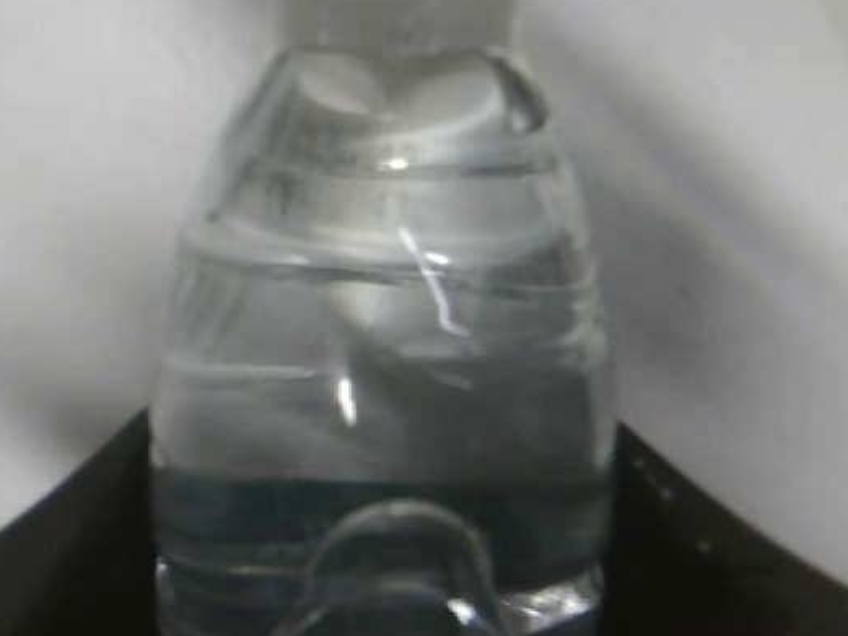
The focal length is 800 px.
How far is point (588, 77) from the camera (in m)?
0.117
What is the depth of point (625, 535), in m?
0.094
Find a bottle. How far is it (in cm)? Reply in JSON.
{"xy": [430, 186], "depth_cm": 11.8}
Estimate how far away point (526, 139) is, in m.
0.119
